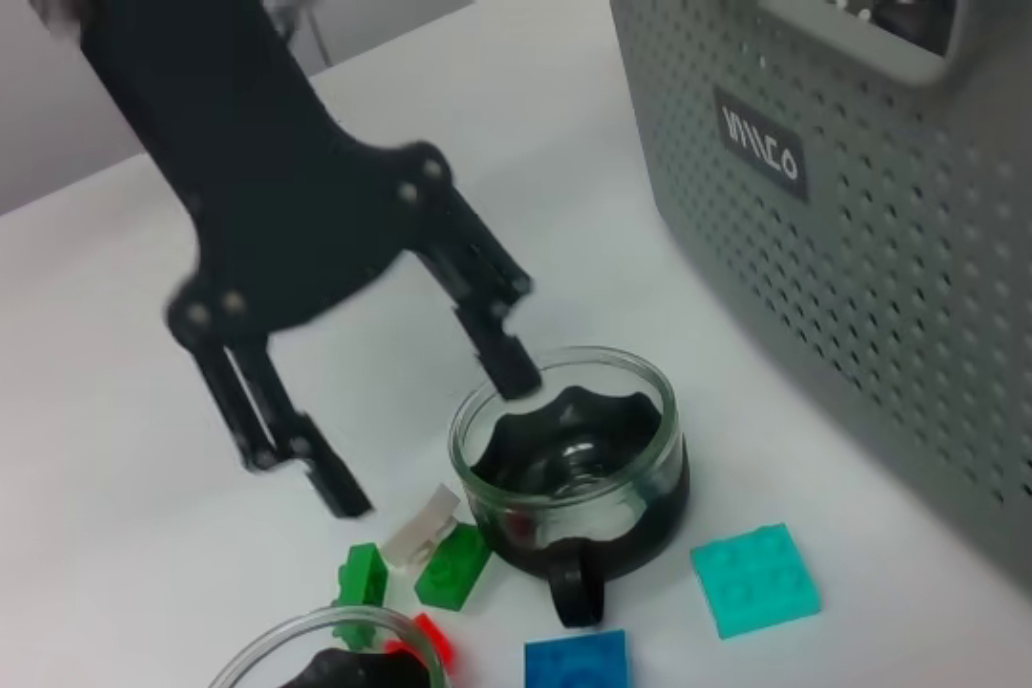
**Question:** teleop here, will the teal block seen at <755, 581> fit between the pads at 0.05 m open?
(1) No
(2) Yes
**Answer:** (2)

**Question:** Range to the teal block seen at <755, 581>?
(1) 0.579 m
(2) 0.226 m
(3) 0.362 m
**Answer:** (3)

